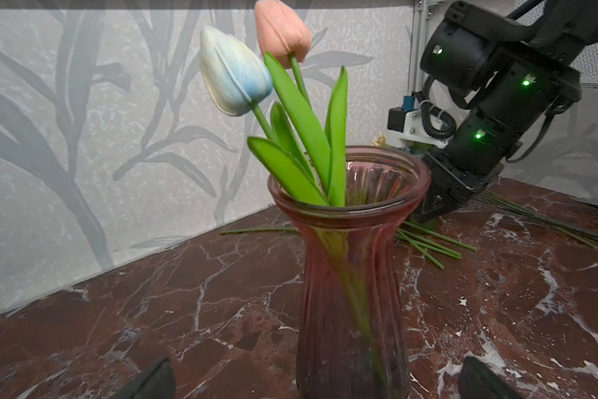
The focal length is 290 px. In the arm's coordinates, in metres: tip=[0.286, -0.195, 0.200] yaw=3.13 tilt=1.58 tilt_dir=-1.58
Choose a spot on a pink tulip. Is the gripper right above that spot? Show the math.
Pink tulip: at (282, 33)
Where the gripper would land: below the image
Gap right in the image ≈ -0.014 m
Gap up in the image ≈ 0.141 m
Image right, in the arm's axes = (cos(yaw), sin(yaw)) = (cos(3.13), sin(3.13)) = (-1.000, 0.012)
Image up, in the arm's axes = (-sin(yaw), cos(yaw)) = (-0.012, -1.000)
Move = gap right × image right + gap up × image up = -0.014 × (-1.000, 0.012) + 0.141 × (-0.012, -1.000) = (0.012, -0.141) m
Target = tip + move = (0.286, -0.195) + (0.012, -0.141) = (0.298, -0.336) m
Distance to move = √(0.012² + (-0.141)²) = 0.142 m
Lined up (within 0.02 m)? 0.142 ≥ 0.02, so no
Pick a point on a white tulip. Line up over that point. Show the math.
White tulip: at (233, 73)
Where the gripper would land: below the image
Gap right in the image ≈ -0.037 m
Gap up in the image ≈ 0.102 m
Image right, in the arm's axes = (cos(yaw), sin(yaw)) = (cos(3.13), sin(3.13)) = (-1.000, 0.012)
Image up, in the arm's axes = (-sin(yaw), cos(yaw)) = (-0.012, -1.000)
Move = gap right × image right + gap up × image up = -0.037 × (-1.000, 0.012) + 0.102 × (-0.012, -1.000) = (0.036, -0.102) m
Target = tip + move = (0.286, -0.195) + (0.036, -0.102) = (0.322, -0.297) m
Distance to move = √(0.036² + (-0.102)²) = 0.108 m
Lined up before the move (within 0.02 m)? 0.108 ≥ 0.02, so no
